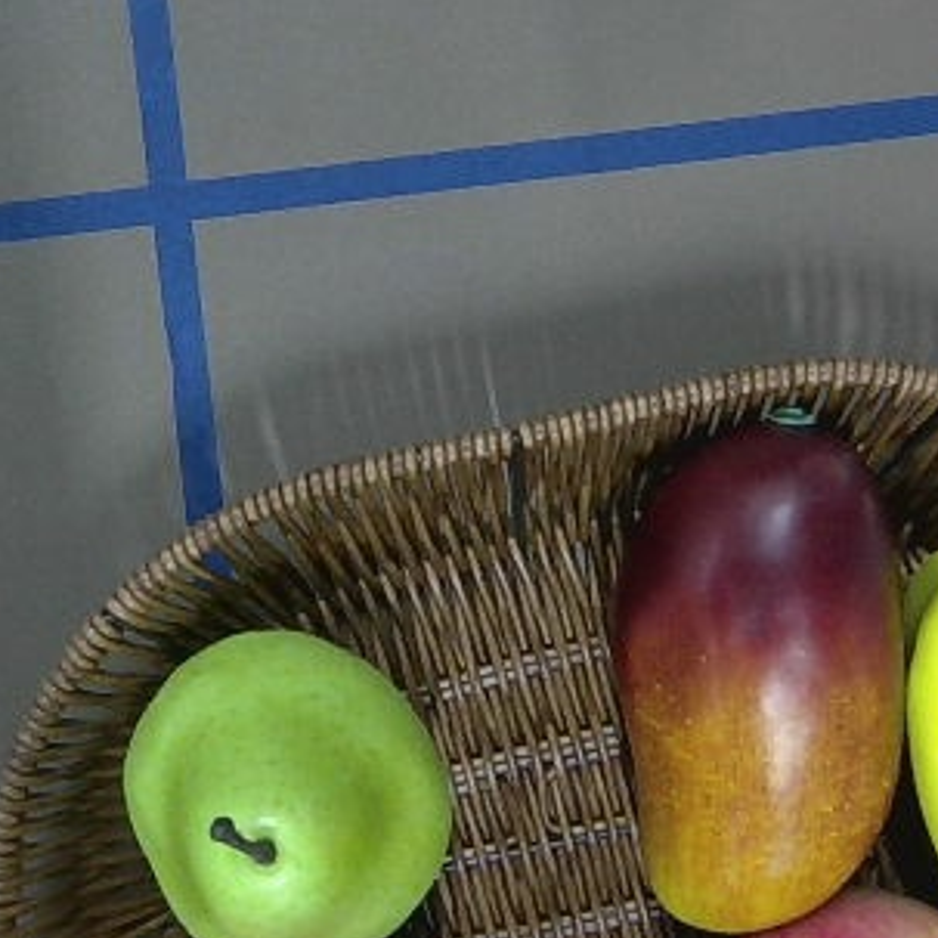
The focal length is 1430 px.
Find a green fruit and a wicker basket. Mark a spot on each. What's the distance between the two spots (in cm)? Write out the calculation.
Green fruit: pixel (283, 778), depth ≈ 29.9 cm
Wicker basket: pixel (456, 561), depth ≈ 35.9 cm
Gap across the image ≈ 5.2 cm
Depth gap = 35.9 - 29.9 = 6.0 cm
Straight-line distance = √(gap across the image² + depth gap²) = √(5.2² + 6.0²) = 7.9 cm
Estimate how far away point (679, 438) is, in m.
0.337
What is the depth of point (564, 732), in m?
0.361
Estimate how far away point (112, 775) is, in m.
0.353
